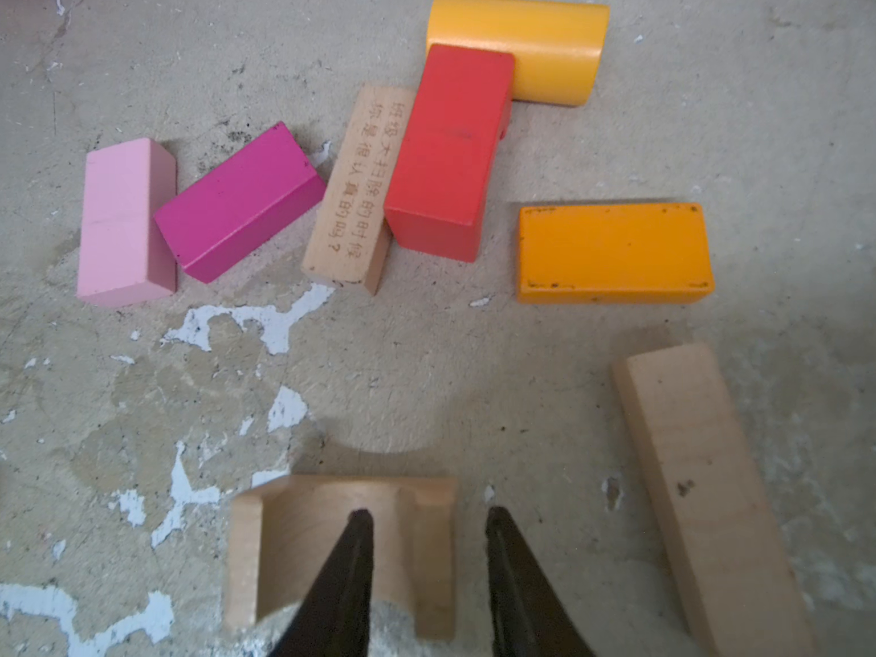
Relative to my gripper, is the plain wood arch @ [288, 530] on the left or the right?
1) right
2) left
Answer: 2
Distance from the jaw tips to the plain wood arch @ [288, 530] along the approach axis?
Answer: 0.4 in
